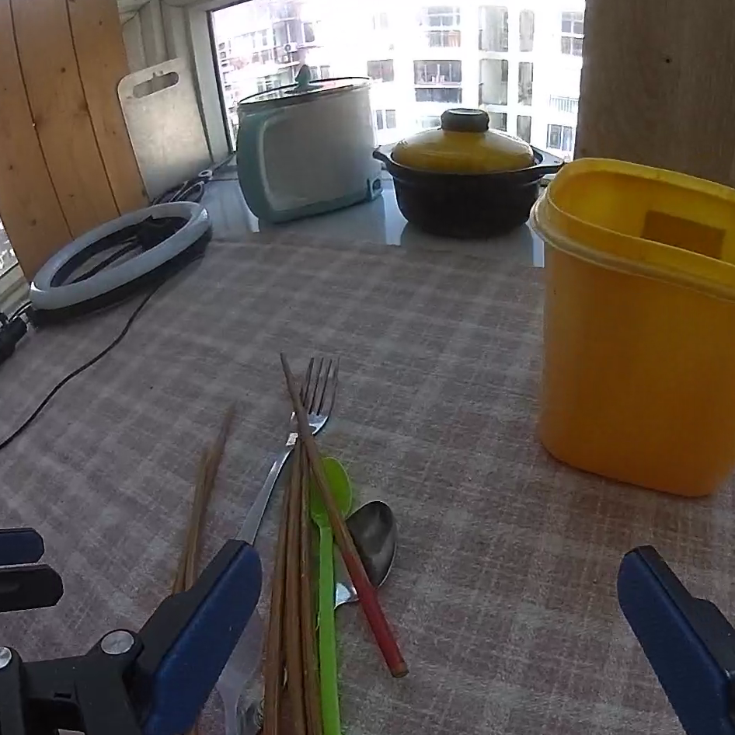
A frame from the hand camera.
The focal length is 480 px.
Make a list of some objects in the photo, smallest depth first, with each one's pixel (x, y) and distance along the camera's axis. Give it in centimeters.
wooden chopstick: [368, 600]; 19.8 cm
silver metal spoon: [372, 527]; 22.4 cm
silver metal fork: [318, 394]; 30.8 cm
white ring light: [48, 298]; 37.9 cm
black pot: [458, 205]; 42.5 cm
white cutting board: [159, 103]; 54.8 cm

